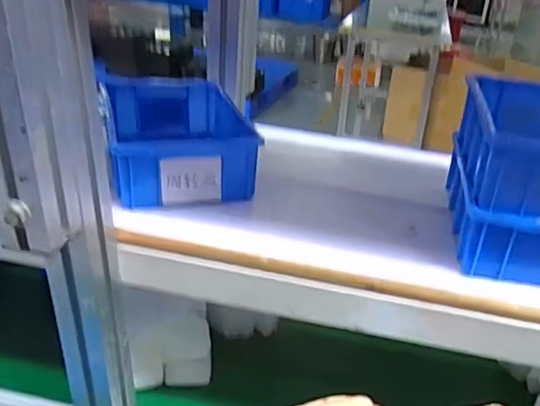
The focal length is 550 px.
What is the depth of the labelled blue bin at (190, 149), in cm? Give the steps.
Edges: (109, 140), (263, 140)
True size: about 16.1 cm
Apparent size = 263 - 109 = 154 px
Distance = focal length * true size / apparent size = 550 * 16.1 / 154 = 57.5 cm
